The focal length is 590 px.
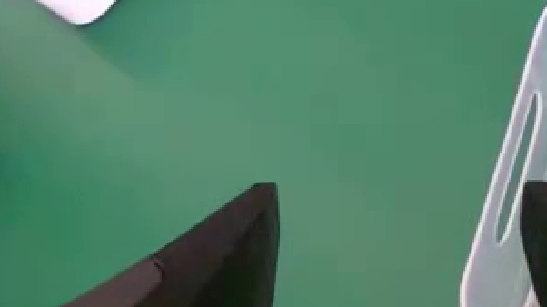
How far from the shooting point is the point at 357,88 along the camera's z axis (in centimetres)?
30.6

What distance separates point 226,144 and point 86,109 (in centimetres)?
11.5

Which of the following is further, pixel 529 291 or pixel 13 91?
pixel 13 91

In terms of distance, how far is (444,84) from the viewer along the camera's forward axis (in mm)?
284

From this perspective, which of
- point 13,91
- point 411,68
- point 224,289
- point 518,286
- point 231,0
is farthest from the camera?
point 13,91

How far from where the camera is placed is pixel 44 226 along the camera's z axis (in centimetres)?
36.5

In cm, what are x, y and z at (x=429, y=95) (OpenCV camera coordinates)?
(7.8, -2.9, 28.5)

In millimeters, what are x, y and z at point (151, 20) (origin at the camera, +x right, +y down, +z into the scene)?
(-80, -89, 399)

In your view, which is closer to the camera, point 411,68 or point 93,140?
point 411,68

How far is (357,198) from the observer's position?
0.282 meters

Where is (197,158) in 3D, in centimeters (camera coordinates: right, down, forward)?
(-4.1, 0.2, 33.5)

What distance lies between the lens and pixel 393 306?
25.4 centimetres

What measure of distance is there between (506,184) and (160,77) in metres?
0.249

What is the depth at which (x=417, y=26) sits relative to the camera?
305 millimetres

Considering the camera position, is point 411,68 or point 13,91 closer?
point 411,68

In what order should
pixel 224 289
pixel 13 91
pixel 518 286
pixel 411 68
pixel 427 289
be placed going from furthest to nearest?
pixel 13 91 → pixel 411 68 → pixel 427 289 → pixel 518 286 → pixel 224 289

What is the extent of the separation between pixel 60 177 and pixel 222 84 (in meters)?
0.116

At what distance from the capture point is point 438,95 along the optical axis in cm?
28.3

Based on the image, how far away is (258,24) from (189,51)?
0.048 metres

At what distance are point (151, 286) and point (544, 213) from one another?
6.1cm

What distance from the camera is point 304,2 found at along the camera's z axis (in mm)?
347

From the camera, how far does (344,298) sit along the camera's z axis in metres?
0.265
